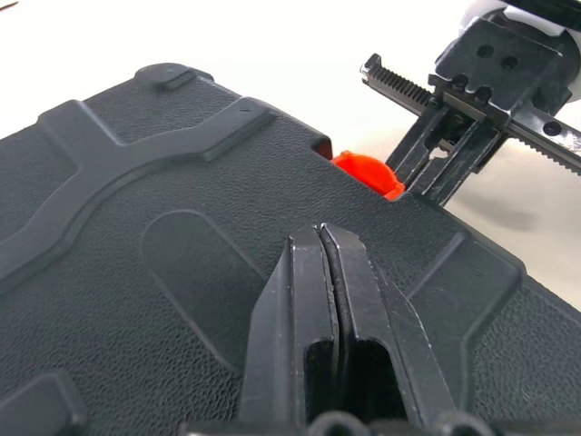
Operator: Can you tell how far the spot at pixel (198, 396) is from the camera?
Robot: 0.084 meters.
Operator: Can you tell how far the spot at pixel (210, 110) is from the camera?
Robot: 0.148 meters.
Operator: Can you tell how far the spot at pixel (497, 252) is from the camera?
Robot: 0.108 meters.
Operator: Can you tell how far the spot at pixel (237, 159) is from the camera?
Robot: 0.130 meters.
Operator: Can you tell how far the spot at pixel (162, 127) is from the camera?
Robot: 0.144 meters.
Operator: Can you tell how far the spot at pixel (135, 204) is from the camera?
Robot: 0.119 meters.
